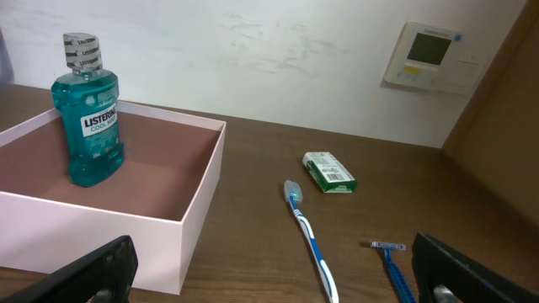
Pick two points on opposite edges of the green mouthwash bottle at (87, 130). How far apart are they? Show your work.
True span ~ 17.6 cm
Edges: (80, 33), (92, 185)
Span in pixels = sqrt((92 - 80)**2 + (185 - 33)**2) = 152 px
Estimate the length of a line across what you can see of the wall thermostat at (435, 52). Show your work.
True span ~ 12.9 cm
Edges: (428, 89), (441, 28)
Span in pixels = sqrt((441 - 428)**2 + (89 - 28)**2) = 62 px
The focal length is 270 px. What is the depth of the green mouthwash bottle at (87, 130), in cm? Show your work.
Distance from the camera = focal length * true span / span in pixels = 270 * 17.6 / 152 = 31.3 cm
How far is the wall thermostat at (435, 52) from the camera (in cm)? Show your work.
Distance from the camera = focal length * true span / span in pixels = 270 * 12.9 / 62 = 56.2 cm
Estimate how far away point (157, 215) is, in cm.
32.0
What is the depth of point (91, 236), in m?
0.216
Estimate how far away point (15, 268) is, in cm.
23.5
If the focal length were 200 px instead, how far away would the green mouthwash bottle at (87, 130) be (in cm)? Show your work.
Distance from the camera = focal length * true span / span in pixels = 200 * 17.6 / 152 = 23.2 cm
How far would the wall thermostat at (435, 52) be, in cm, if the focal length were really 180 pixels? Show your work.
Distance from the camera = focal length * true span / span in pixels = 180 * 12.9 / 62 = 37.5 cm
